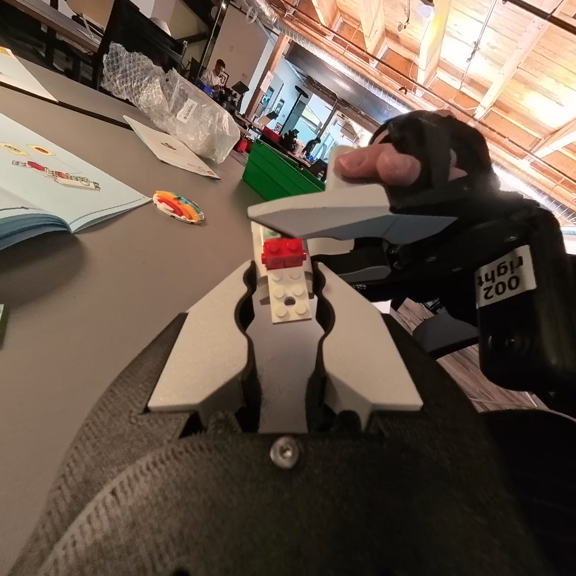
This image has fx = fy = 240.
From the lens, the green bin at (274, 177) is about 23 inches away.
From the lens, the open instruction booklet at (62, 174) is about 9 inches away.
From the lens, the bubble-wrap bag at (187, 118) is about 20 inches away.
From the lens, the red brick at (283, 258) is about 4 inches away.
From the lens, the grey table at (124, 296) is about 7 inches away.
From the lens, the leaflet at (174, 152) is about 19 inches away.
